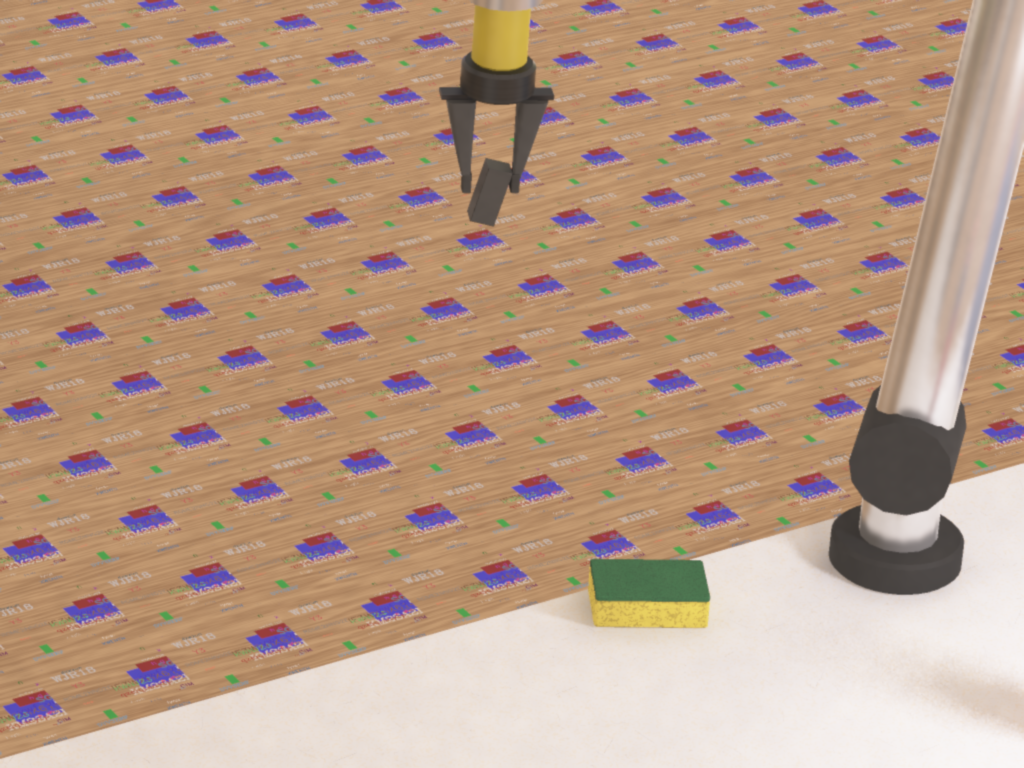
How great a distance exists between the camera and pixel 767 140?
7125mm

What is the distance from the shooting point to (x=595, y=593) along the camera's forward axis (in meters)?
3.979

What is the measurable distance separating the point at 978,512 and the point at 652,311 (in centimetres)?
231.2

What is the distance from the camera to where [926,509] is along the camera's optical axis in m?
4.034

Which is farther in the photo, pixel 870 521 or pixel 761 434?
pixel 761 434

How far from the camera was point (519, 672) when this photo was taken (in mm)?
3909

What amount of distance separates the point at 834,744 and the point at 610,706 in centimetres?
21.5

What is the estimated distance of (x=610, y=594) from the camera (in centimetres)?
397.6

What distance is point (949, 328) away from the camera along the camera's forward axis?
3960 mm

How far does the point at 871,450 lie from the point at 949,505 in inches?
10.01

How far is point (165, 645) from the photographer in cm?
555.1

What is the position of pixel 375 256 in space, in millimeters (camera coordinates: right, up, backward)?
(-222, 207, -6638)

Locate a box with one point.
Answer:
[489,192]

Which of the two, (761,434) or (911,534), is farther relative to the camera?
(761,434)

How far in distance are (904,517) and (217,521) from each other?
196.8cm

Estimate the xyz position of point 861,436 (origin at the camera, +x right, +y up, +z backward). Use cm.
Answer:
(34.4, -5.2, -401.7)

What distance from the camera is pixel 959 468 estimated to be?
6.114 m

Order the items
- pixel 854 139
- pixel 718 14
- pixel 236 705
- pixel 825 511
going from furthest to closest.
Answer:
pixel 718 14 → pixel 854 139 → pixel 825 511 → pixel 236 705
